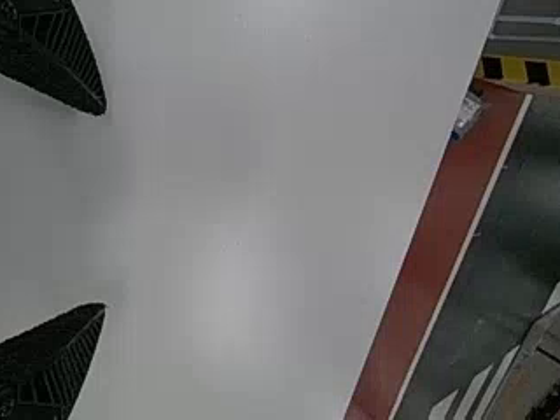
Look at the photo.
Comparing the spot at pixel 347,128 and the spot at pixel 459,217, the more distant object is the spot at pixel 459,217.
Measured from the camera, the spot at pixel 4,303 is 25.7 cm away.
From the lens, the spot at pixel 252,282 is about 35.3 cm away.
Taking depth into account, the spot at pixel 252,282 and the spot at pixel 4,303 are 19.7 cm apart.
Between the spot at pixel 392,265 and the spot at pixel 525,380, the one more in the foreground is the spot at pixel 392,265.
